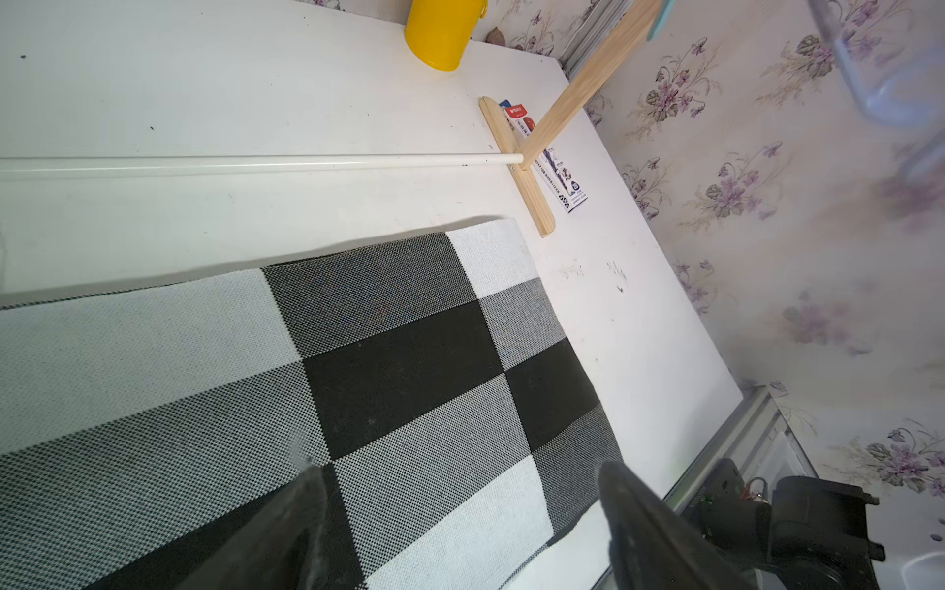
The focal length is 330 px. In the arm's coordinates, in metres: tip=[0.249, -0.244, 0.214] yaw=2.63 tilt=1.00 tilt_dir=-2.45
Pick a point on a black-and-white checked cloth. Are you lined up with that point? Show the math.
Black-and-white checked cloth: at (392, 357)
Spot straight below the gripper: (345, 463)
Gap right in the picture: about 0.026 m
Gap up in the picture: about 0.076 m
Picture right, in the arm's axes = (cos(yaw), sin(yaw)) = (cos(2.63), sin(2.63)) = (-0.872, 0.490)
Picture up, in the arm's axes = (-sin(yaw), cos(yaw)) = (-0.490, -0.872)
Move = gap right * picture right + gap up * picture up = 0.026 * (-0.872, 0.490) + 0.076 * (-0.490, -0.872) = (-0.060, -0.054) m
Goal = tip + move = (0.249, -0.244) + (-0.060, -0.054) = (0.189, -0.298) m
Length of the move = sqrt((-0.060)^2 + (-0.054)^2) = 0.081 m
Lined up (within 0.02 m)? 0.081 >= 0.02, so no
